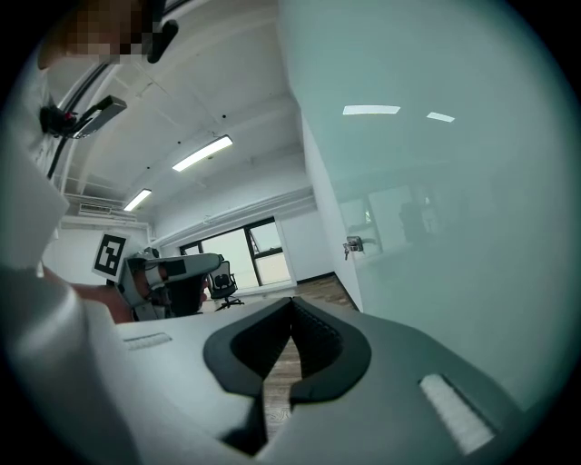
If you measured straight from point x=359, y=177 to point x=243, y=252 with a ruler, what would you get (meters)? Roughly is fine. approx. 3.50 m
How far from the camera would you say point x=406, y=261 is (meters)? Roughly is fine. approx. 0.30 m
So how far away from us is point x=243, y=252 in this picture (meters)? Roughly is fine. approx. 3.49 m
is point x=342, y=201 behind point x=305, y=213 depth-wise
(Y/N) N
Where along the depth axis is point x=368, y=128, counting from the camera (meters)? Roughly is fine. approx. 0.30 m
